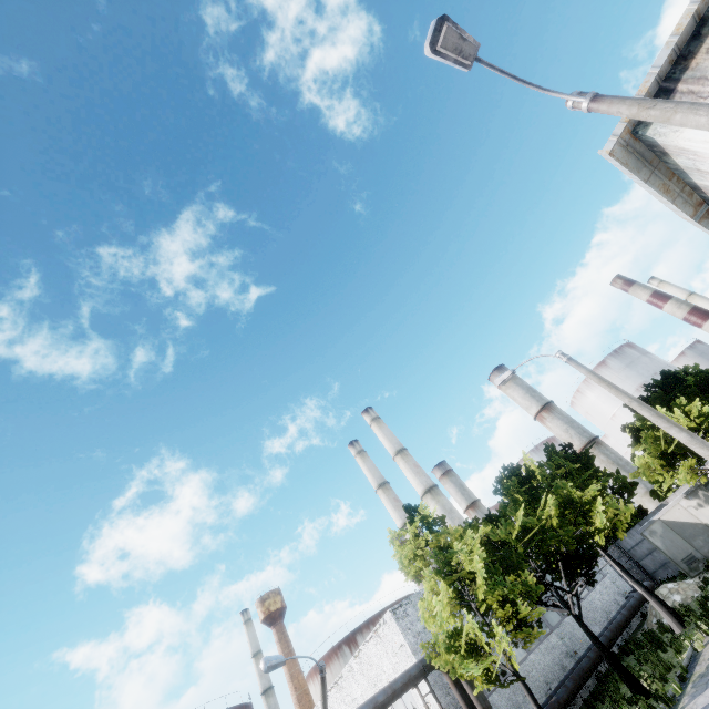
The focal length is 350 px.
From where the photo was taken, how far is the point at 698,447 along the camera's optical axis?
9.64m

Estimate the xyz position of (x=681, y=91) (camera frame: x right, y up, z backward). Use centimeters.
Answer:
(752, 605, -815)

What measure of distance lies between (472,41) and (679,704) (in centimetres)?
1961

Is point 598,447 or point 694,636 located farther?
point 598,447

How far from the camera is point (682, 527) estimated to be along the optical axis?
910 inches

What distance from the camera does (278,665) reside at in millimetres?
12906

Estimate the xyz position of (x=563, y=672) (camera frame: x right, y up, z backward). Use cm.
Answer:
(1142, -1742, -1939)

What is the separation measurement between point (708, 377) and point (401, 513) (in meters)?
34.9

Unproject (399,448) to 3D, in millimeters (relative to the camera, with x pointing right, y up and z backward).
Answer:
(5984, -12485, -47281)

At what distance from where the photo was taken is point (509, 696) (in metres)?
17.7

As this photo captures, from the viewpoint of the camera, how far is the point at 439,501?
41.7 m

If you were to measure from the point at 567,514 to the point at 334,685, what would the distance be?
20.3 meters

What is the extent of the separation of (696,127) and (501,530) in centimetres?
1580

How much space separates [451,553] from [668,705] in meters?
7.91

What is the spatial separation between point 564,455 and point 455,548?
37.9ft

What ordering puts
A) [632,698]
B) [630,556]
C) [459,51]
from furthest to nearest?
[630,556] → [632,698] → [459,51]

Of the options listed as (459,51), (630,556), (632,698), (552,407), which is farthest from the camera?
(552,407)

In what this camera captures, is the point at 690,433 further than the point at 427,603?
No

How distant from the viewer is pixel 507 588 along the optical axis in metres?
14.2

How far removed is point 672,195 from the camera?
40.6 feet

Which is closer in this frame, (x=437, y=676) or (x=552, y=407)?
(x=437, y=676)

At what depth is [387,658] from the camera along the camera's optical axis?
770 inches

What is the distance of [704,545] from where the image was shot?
22.3 meters
